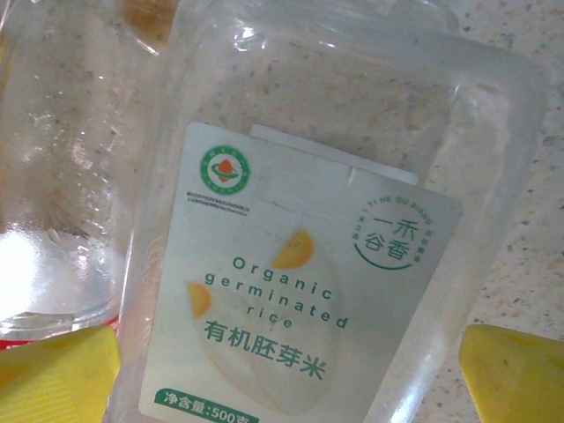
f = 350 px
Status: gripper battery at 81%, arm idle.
Camera-to-surface at <468, 92> range? Give it in mm. Answer in JSON. -> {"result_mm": 110}
Of the white label at <300, 264> and the surface at <455, 325>, is the latter farther from the camera? Answer in JSON. -> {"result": true}
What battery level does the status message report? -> The status message reports a battery level of 81%.
Who's farther from the camera here, the surface at <128, 129> or the surface at <330, 252>? Answer in JSON. -> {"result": "surface at <128, 129>"}
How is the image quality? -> Slightly soft and grainy, with some glare.
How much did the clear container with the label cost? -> I can't tell what it cost from the photo.
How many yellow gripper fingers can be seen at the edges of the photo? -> Two yellow gripper fingers can be seen.
